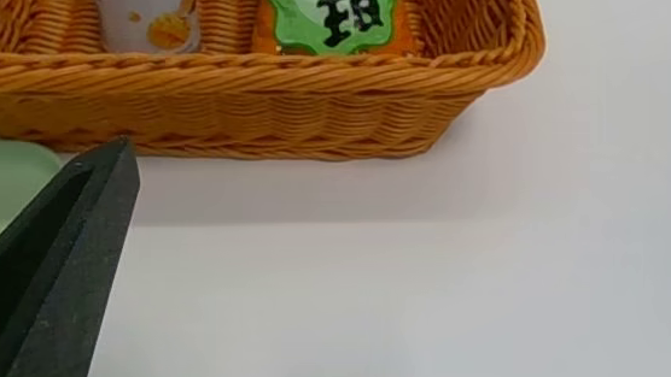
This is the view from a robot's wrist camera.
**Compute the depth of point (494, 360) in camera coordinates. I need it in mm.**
The depth is 333 millimetres.

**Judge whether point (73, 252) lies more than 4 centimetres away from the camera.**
yes

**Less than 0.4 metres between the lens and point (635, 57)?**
no

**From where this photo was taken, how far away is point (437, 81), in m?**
Roughly 0.319 metres.

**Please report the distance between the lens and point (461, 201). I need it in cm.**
Maybe 39.3 centimetres.

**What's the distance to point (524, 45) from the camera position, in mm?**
Around 333 millimetres.

